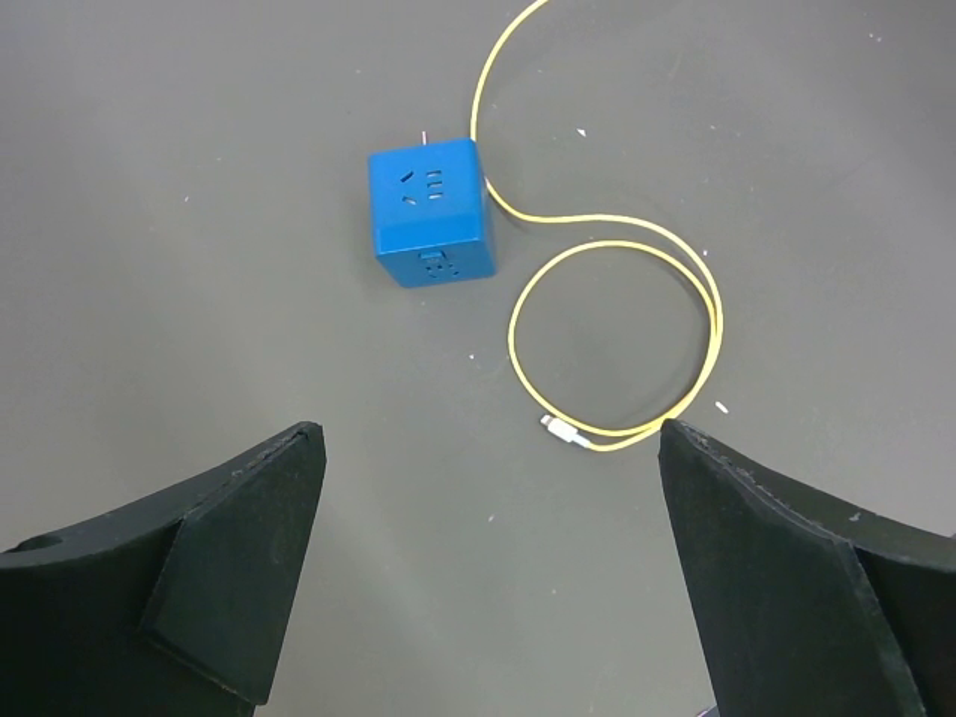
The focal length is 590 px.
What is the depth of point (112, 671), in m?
0.069
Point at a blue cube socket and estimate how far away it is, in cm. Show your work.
Pixel: (429, 194)
Opposite edges: (419, 146), (439, 282)
Apparent size = √((439 - 419)² + (282 - 146)²) = 137 px
Real size ≈ 7.6 cm
Distance from the camera = focal length · real size / apparent size = 590 · 7.6 / 137 = 32.7 cm
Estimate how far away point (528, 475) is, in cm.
32.9
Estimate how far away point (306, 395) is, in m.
0.355
